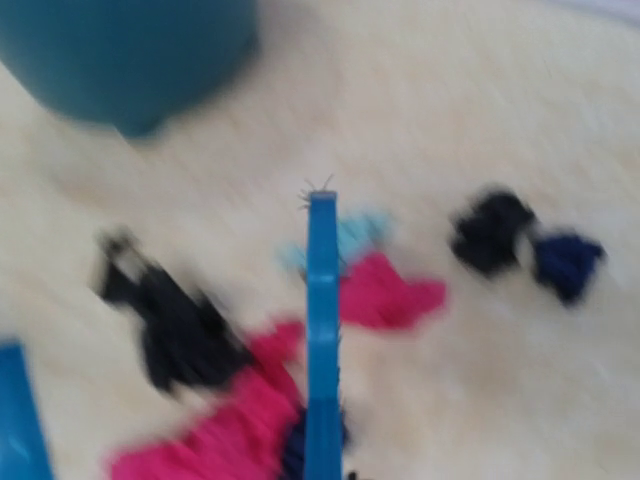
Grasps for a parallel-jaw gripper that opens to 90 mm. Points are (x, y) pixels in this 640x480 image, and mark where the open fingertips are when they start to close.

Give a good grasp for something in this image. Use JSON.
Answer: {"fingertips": [[545, 315], [577, 226]]}

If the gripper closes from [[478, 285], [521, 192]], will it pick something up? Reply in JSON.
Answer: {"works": true}

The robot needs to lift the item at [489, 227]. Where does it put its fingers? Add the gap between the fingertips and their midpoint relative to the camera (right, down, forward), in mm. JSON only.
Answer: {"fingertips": [[477, 285], [512, 188]], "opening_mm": 79, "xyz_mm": [118, -4, 321]}

